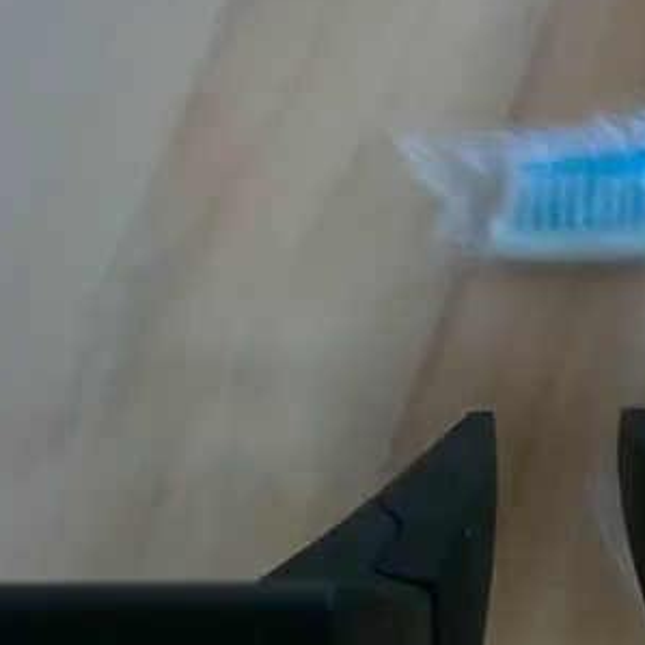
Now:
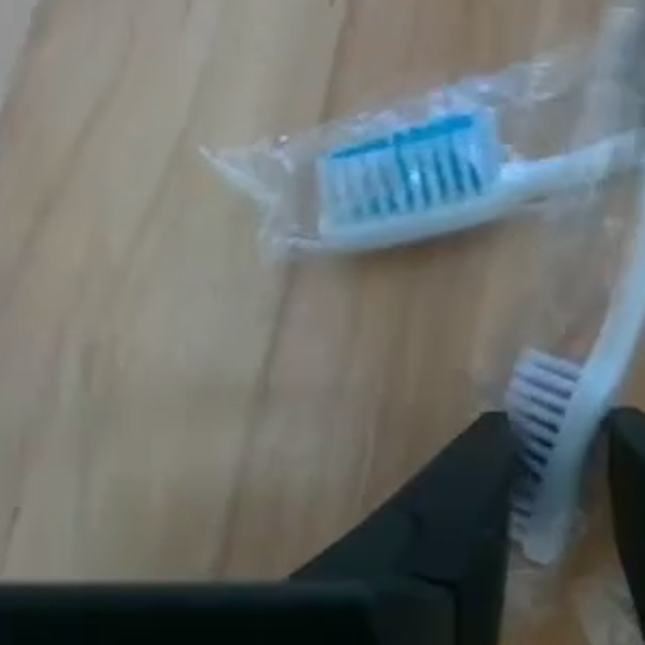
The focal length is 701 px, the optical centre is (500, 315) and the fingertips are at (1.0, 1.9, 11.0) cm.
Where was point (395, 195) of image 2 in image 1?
[575, 213]
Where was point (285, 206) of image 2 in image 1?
[463, 207]
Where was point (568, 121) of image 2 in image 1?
out of view
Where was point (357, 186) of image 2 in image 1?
[539, 198]
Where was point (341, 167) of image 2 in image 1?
[529, 177]
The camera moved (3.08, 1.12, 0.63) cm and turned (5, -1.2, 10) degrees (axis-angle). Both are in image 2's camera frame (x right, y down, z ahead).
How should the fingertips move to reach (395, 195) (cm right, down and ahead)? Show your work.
Match in image 1: (575, 213)
Lens distortion: small
Corrected for the turn = (575, 213) rotated by (-5, 1.2, -10) degrees = (576, 262)
Disparity in x = 576 - 395 = 181 px
Pixels from centre = 576 - 500 = 76 px
Depth = (focal length * move right - pixels from centre * move ahead) / disparity = (701 * 3.08 - 76 * 0.63) / 181 = (2159.08 - 47.88) / 181 = 2111.2 / 181 = 11.7 cm
Right of the camera = (x - centre x) * depth / focal length = (395 - 500) * 11.7 / 701 = -1.8 cm
Down from the camera = (y - centre y) * depth / focal length = (195 - 315) * 11.7 / 701 = -2.0 cm
From the fingertips = (right, down, depth) - fingertips = (-1.8, -2.0, 11.7) - (1.0, 1.9, 11.0) = (-2.8, -3.9, 0.7) cm
Would closing now pinch that exact spot? no
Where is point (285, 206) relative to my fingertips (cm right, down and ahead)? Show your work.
Match in image 1: (463, 207)
Lens distortion: small
Corrected for the turn = (463, 207) rotated by (-5, 1.2, -10) degrees = (465, 275)
Disparity in x = 465 - 285 = 180 px
Pixels from centre = 465 - 500 = -35 px
Depth = (focal length * move right - pixels from centre * move ahead) / disparity = (701 * 3.08 - (-35) * 0.63) / 180 = (2159.08 - (-22.05)) / 180 = 2181.13 / 180 = 12.1 cm
Right of the camera = (x - centre x) * depth / focal length = (285 - 500) * 12.1 / 701 = -3.7 cm
Down from the camera = (y - centre y) * depth / focal length = (206 - 315) * 12.1 / 701 = -1.9 cm
From the fingertips = (right, down, depth) - fingertips = (-3.7, -1.9, 12.1) - (1.0, 1.9, 11.0) = (-4.7, -3.8, 1.1) cm
Would closing now pinch that exact spot? no
